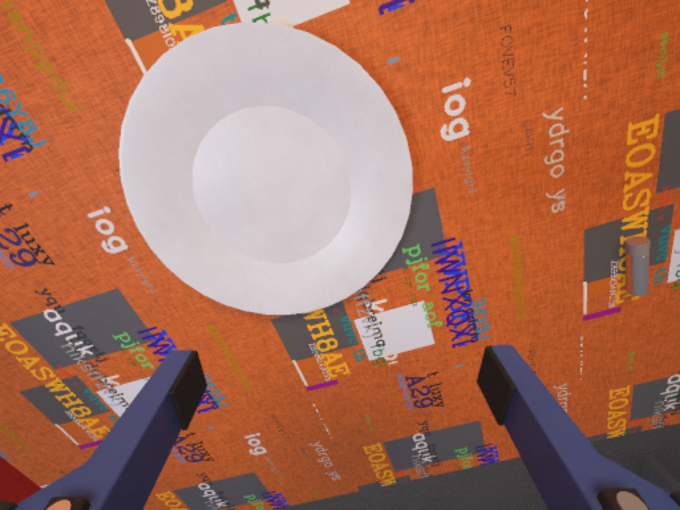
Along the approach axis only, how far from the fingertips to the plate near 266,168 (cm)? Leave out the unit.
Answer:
21.3
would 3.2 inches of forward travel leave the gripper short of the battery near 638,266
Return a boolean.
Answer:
True
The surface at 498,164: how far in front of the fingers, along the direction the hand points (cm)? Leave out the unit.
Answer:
22.0
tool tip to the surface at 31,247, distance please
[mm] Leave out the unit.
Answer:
381
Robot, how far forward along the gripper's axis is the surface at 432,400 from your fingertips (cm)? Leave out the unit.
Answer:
21.2
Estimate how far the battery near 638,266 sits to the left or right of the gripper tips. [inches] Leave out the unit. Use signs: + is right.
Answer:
12.1
